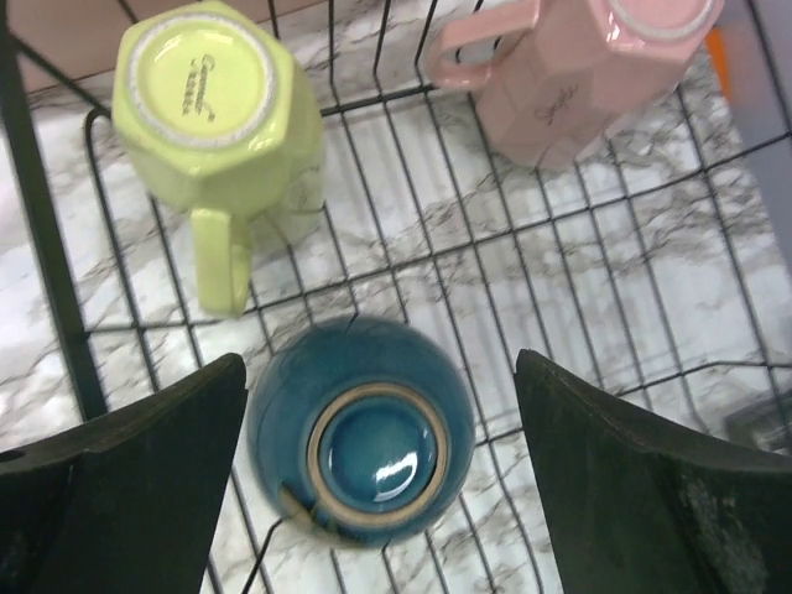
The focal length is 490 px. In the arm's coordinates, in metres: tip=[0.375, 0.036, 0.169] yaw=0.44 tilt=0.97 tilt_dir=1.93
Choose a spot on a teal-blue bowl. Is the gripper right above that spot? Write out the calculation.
Teal-blue bowl: pixel (361, 433)
Where the gripper would land: (367, 358)
Error right in the image ≈ -0.002 m
Error up in the image ≈ -0.031 m
Image right, in the arm's axes = (cos(yaw), sin(yaw)) = (cos(0.44), sin(0.44)) = (0.905, 0.426)
Image up, in the arm's axes = (-sin(yaw), cos(yaw)) = (-0.426, 0.905)
Move = error right × image right + error up × image up = -0.002 × (0.905, 0.426) + (-0.031) × (-0.426, 0.905) = (0.011, -0.029) m
Goal = tip + move = (0.375, 0.036) + (0.011, -0.029) = (0.386, 0.007) m
Distance to move = √(0.011² + (-0.029)²) = 0.031 m
Lined up (within 0.02 m)? 0.031 ≥ 0.02, so no
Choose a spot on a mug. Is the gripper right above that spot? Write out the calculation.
Mug: pixel (218, 118)
Where the gripper would land: (367, 358)
Error right in the image ≈ -0.053 m
Error up in the image ≈ 0.082 m
Image right, in the arm's axes = (cos(yaw), sin(yaw)) = (cos(0.44), sin(0.44)) = (0.905, 0.426)
Image up, in the arm's axes = (-sin(yaw), cos(yaw)) = (-0.426, 0.905)
Move = error right × image right + error up × image up = -0.053 × (0.905, 0.426) + 0.082 × (-0.426, 0.905) = (-0.083, 0.052) m
Goal = tip + move = (0.375, 0.036) + (-0.083, 0.052) = (0.292, 0.088) m
Distance to move = √((-0.083)² + 0.052²) = 0.098 m
Lined up (within 0.02 m)? 0.098 ≥ 0.02, so no
